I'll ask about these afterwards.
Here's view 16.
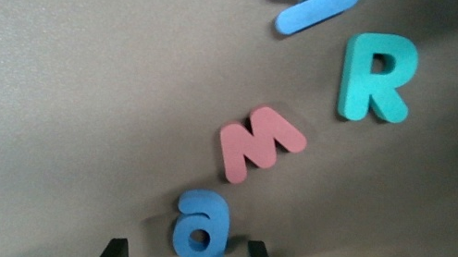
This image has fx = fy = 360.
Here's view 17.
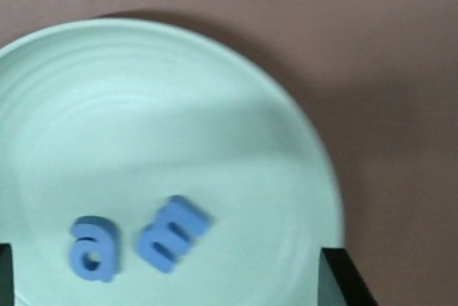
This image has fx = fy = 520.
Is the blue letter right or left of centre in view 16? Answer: right
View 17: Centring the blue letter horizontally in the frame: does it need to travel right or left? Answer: right
